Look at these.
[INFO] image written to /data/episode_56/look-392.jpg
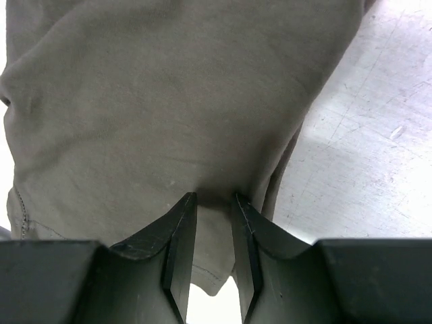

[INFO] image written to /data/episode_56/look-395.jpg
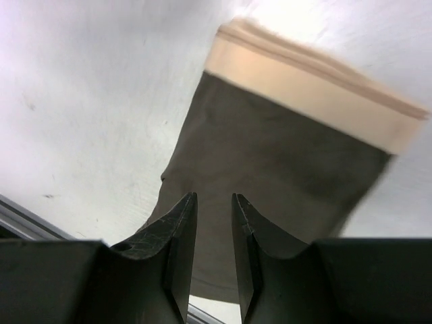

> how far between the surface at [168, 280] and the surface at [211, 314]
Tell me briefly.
Roughly 26.5 cm.
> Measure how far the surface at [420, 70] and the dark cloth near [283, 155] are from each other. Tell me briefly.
About 10.5 cm apart.
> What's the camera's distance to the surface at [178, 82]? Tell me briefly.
That's 22.8 cm.
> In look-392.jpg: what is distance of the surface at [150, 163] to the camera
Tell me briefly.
Approximately 14.6 cm.
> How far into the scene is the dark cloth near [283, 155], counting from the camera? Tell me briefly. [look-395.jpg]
Around 21.3 cm.
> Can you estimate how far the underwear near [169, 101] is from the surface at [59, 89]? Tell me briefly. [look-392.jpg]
Around 6.6 cm, point to point.
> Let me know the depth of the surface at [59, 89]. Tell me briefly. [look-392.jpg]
The surface at [59, 89] sits about 14.4 cm away.
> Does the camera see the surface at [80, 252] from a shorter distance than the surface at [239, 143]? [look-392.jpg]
yes
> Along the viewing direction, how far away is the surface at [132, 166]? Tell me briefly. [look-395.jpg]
About 26.7 cm.
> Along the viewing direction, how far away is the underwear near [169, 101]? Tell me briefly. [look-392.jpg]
Roughly 12.9 cm.
